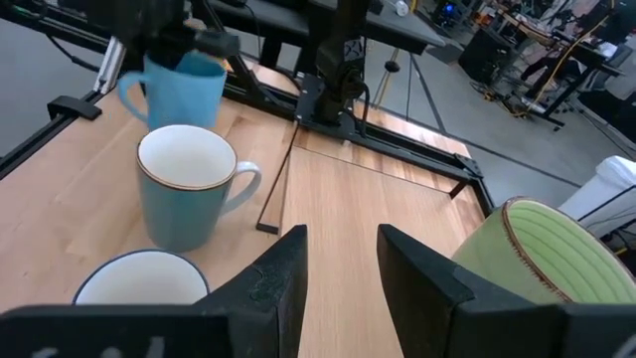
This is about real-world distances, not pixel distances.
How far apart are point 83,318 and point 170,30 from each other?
0.373 meters

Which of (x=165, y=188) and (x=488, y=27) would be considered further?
(x=488, y=27)

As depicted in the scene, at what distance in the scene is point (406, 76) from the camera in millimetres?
3729

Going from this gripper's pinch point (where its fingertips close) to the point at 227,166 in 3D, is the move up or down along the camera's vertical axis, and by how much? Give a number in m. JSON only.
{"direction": "up", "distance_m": 0.033}

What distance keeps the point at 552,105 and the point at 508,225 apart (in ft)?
16.565

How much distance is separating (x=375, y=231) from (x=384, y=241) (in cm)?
19.9

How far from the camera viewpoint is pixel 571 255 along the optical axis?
0.215 metres

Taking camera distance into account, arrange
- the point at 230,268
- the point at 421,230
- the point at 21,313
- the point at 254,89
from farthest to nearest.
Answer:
the point at 254,89, the point at 230,268, the point at 421,230, the point at 21,313

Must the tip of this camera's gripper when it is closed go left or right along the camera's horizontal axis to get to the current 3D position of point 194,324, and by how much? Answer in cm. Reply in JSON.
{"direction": "left", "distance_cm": 2.4}

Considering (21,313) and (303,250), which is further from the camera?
(303,250)

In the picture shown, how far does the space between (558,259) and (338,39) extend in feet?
1.484

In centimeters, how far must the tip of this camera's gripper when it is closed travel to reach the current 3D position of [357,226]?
18.3

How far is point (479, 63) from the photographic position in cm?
451.7

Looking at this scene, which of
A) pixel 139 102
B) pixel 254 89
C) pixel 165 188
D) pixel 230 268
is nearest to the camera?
pixel 165 188

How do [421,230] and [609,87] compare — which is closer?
[421,230]

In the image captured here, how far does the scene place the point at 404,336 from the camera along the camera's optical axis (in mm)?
83

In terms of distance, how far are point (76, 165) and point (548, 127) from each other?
5195mm

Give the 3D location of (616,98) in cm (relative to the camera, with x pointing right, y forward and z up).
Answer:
(425.0, 454.6, 116.9)

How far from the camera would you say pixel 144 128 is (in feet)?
1.582

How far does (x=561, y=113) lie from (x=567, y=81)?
92.0 cm

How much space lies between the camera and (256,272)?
0.071m

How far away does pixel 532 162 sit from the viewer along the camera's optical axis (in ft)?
10.673

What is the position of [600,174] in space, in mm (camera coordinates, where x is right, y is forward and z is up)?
(1919, 2164, 47)

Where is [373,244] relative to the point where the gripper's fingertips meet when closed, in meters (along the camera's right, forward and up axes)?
(0.039, 0.172, -0.036)

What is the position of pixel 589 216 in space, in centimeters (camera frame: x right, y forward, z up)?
(196.5, 230.4, -25.0)

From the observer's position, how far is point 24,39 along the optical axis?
1.820m

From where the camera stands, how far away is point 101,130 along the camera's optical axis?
0.451 meters
